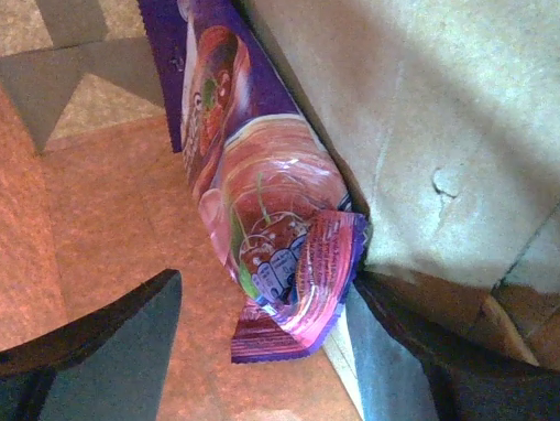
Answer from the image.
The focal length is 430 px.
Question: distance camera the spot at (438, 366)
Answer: 69 mm.

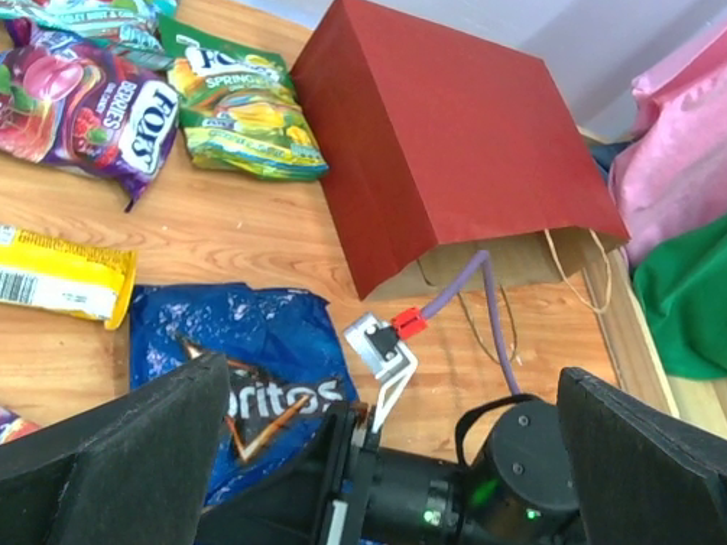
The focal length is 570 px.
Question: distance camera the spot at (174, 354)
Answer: 392 mm.

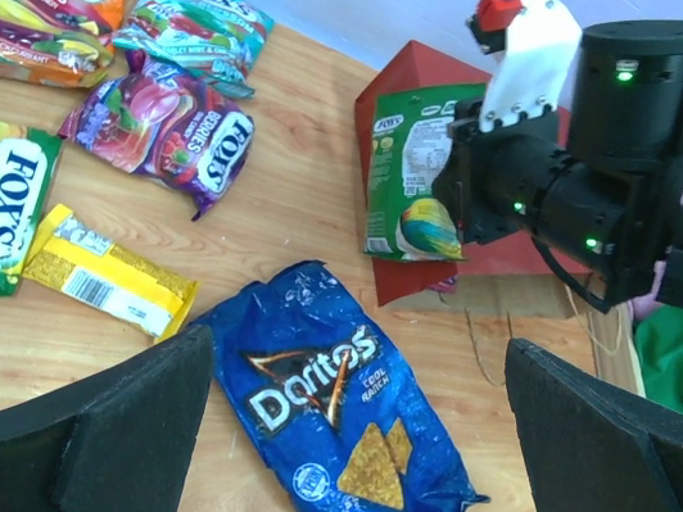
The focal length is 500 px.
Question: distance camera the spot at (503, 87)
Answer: 301 mm.

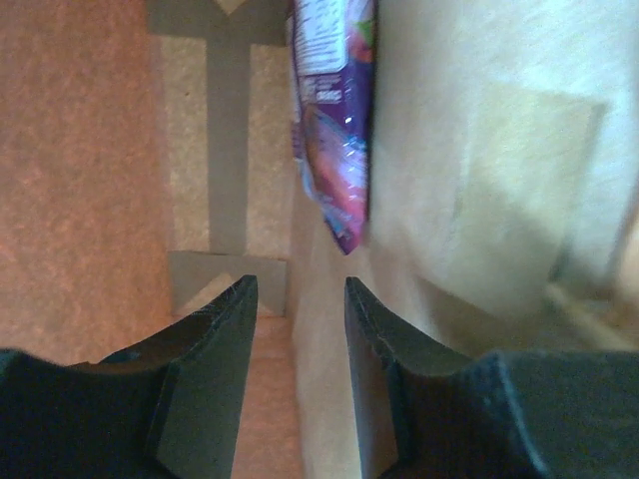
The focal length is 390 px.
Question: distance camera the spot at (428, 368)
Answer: 67 mm.

